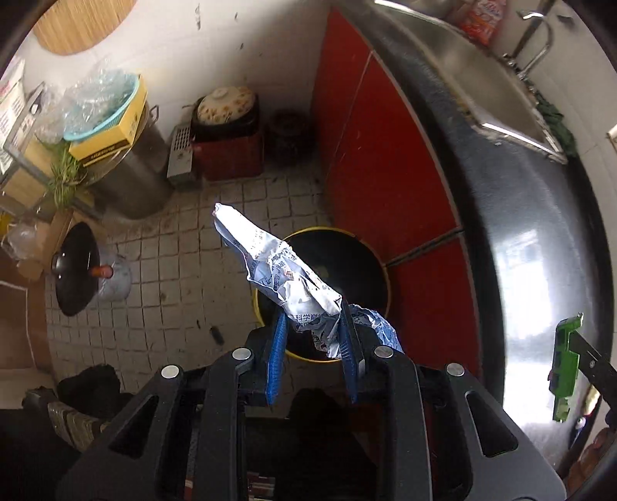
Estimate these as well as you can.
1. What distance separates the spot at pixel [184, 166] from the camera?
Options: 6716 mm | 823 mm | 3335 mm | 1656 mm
823 mm
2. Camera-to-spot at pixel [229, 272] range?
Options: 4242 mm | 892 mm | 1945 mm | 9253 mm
892 mm
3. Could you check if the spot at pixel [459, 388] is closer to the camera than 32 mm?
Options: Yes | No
No
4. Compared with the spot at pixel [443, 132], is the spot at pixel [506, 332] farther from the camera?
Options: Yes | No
No
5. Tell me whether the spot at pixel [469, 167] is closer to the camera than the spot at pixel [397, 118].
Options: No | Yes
Yes
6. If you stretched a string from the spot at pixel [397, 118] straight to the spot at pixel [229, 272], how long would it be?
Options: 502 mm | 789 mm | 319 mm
789 mm
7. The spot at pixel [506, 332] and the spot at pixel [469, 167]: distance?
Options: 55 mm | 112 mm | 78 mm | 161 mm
161 mm
